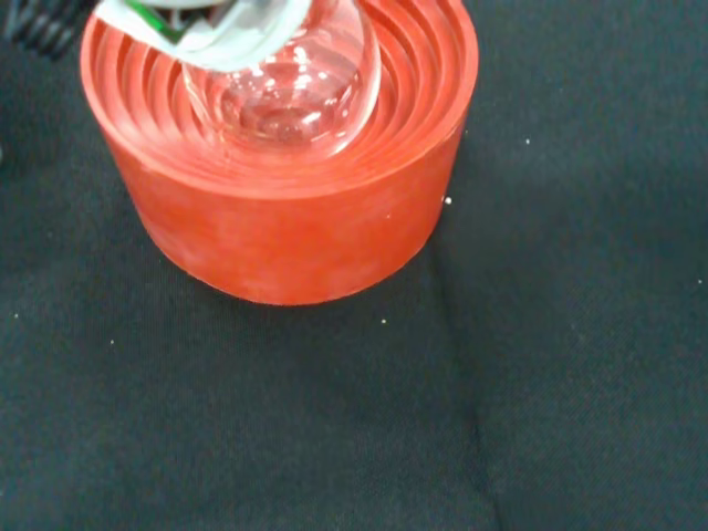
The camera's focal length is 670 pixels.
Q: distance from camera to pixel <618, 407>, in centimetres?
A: 17.5
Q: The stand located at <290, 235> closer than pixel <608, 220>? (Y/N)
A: Y
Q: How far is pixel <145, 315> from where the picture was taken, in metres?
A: 0.179
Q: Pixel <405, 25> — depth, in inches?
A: 7.0
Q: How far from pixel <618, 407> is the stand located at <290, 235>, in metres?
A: 0.095
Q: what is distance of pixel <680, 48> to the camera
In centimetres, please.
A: 23.8
